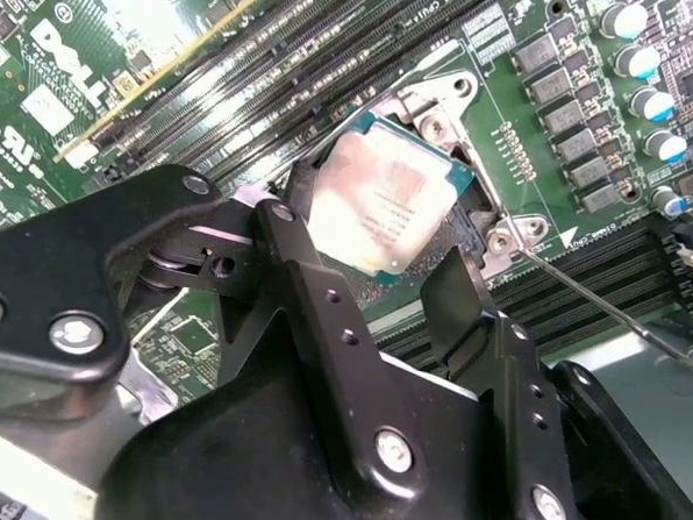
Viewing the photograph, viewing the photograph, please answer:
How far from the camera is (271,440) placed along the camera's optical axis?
0.203 ft

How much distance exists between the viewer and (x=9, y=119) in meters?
0.151

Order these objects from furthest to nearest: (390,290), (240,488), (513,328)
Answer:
(390,290)
(513,328)
(240,488)

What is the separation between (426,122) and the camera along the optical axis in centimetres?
13.8

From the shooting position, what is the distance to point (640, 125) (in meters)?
0.141

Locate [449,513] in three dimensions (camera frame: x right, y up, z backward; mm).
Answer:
(14, -36, -65)

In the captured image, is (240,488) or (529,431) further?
(529,431)

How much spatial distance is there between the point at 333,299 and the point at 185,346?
13.4cm

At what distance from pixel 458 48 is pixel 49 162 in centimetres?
14.1

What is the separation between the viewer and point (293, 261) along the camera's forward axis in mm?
91

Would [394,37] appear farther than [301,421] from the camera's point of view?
Yes

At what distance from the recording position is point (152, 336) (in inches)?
7.75

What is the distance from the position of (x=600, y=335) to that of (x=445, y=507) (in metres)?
0.145

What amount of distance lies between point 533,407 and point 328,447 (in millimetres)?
44

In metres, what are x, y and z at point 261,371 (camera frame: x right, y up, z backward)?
(-0.013, -0.018, -0.073)

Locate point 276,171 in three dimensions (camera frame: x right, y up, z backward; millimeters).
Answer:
(-23, 29, -153)

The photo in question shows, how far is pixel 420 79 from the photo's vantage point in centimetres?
13.7

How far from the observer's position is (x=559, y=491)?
7.0cm

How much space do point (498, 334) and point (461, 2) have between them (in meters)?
0.087

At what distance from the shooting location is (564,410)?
4.22 inches

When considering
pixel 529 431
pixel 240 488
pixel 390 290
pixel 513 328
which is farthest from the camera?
pixel 390 290

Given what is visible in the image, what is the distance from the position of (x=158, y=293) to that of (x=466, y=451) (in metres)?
0.068

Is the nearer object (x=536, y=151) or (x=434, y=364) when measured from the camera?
(x=536, y=151)
